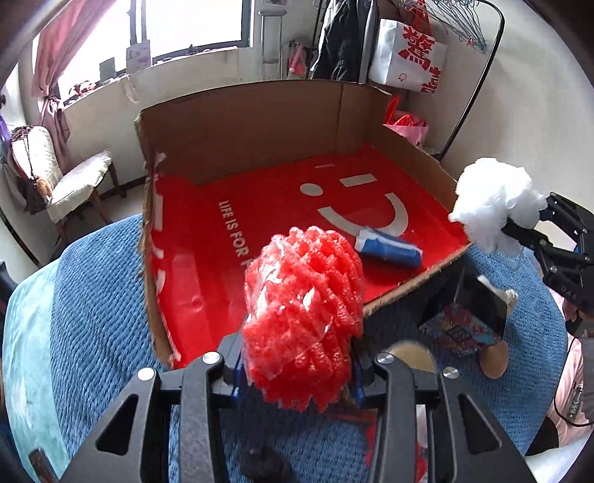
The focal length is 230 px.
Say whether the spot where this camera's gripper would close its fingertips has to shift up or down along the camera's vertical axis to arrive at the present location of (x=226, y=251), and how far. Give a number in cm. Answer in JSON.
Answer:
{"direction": "up", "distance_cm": 4.2}

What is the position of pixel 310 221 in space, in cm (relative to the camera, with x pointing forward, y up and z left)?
(26.8, 4.4, -1.4)

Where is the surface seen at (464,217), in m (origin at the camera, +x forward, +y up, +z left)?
(0.164, 0.037, -0.150)

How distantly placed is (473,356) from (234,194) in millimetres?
357

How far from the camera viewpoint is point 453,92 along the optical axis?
64.7 cm

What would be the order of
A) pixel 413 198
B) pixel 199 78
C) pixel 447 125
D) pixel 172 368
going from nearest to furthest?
pixel 172 368 < pixel 413 198 < pixel 447 125 < pixel 199 78

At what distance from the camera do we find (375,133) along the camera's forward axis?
33.9cm

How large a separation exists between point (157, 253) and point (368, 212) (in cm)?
25.3

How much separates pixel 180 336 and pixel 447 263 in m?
0.25

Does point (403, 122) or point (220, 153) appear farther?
point (403, 122)

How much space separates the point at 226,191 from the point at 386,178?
25.3 cm

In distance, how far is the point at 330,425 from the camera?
14.4 centimetres

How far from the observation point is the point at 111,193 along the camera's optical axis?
4.556 feet

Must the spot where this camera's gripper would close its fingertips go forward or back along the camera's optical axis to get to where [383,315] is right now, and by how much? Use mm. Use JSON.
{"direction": "forward", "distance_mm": 74}

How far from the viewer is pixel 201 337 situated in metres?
0.16

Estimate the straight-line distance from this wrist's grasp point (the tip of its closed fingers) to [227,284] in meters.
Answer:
0.10

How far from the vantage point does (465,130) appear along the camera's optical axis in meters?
0.70

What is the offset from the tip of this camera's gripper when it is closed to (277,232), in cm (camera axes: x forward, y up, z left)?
(12.4, 6.4, 2.2)

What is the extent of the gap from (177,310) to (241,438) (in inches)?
4.52

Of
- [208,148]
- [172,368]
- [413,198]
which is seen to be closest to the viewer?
[172,368]

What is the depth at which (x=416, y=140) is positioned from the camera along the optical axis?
0.76m

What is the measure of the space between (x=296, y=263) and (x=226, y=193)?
0.803 feet

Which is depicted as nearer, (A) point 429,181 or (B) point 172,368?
(B) point 172,368

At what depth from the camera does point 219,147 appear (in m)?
0.27

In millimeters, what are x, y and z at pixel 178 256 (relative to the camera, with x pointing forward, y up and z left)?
(197, 2, 114)

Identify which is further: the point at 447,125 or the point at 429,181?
the point at 447,125

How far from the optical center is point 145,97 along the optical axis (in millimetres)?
1011
